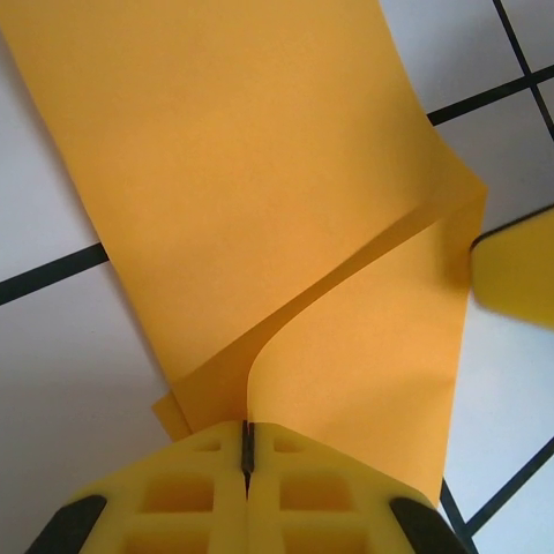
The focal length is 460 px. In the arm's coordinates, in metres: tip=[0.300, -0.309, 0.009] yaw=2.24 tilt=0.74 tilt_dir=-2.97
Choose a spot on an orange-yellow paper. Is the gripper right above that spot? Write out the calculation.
Orange-yellow paper: at (252, 150)
Where the gripper would land: (243, 443)
Error right in the picture: about 0.001 m
Error up in the picture: about 0.064 m
Picture right, in the arm's axes = (cos(yaw), sin(yaw)) = (cos(2.24), sin(2.24)) = (-0.620, 0.784)
Picture up, in the arm's axes = (-sin(yaw), cos(yaw)) = (-0.784, -0.620)
Move = error right * picture right + error up * picture up = 0.001 * (-0.620, 0.784) + 0.064 * (-0.784, -0.620) = (-0.051, -0.039) m
New position = tip + move = (0.300, -0.309) + (-0.051, -0.039) = (0.249, -0.348) m
Distance to move = sqrt((-0.051)^2 + (-0.039)^2) = 0.064 m
Lined up (within 0.02 m)? 0.064 >= 0.02, so no
